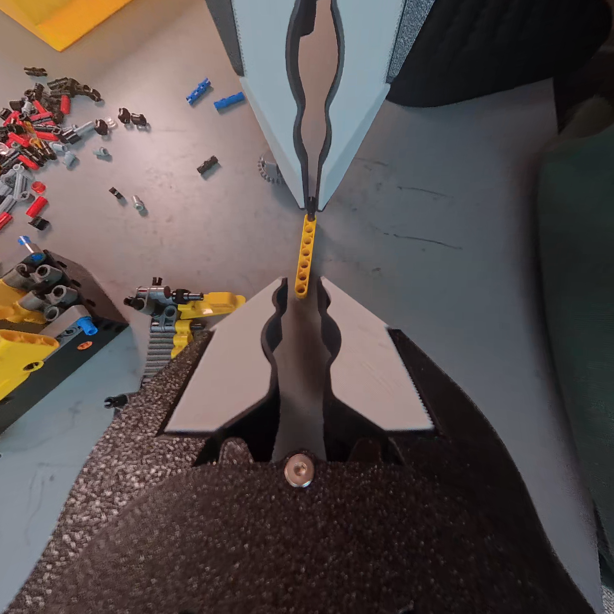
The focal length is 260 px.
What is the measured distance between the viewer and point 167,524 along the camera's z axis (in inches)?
1.75

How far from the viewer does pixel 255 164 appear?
186 mm

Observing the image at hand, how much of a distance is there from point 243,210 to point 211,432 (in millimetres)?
151

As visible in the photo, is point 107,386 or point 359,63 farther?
point 107,386

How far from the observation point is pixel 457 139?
0.18m

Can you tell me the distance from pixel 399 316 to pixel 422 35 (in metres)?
0.20

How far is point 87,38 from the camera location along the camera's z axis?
226 millimetres

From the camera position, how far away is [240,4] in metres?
0.09

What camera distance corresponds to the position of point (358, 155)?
0.606 feet

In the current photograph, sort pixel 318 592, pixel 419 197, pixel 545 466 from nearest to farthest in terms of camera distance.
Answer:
pixel 318 592 → pixel 545 466 → pixel 419 197

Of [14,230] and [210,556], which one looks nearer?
[210,556]

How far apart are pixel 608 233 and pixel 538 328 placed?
0.183ft

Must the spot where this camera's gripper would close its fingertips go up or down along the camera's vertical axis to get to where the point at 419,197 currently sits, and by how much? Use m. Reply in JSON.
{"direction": "up", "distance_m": 0.060}

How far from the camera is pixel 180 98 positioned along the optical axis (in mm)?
205

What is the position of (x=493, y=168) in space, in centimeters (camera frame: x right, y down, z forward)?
(12.8, -9.5, 17.7)

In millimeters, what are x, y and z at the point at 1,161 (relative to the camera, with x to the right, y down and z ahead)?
(-226, -108, 191)

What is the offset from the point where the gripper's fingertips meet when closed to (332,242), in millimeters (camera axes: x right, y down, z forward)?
(17, -27, 16)

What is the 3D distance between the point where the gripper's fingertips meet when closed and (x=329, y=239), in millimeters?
37

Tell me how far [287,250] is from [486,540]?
0.15 meters

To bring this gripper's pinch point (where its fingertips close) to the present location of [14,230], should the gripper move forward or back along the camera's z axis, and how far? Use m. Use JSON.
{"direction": "forward", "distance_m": 0.027}

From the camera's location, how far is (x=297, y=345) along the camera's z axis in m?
0.15

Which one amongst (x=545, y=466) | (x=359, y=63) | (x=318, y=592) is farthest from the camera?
(x=545, y=466)

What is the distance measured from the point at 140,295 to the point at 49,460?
0.10 meters

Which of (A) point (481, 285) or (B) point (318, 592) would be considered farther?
(A) point (481, 285)

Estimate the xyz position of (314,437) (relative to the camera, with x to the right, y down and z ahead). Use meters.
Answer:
(0.004, 0.071, 0.139)

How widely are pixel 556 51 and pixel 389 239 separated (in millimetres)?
185

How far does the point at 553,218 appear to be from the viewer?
14.4cm
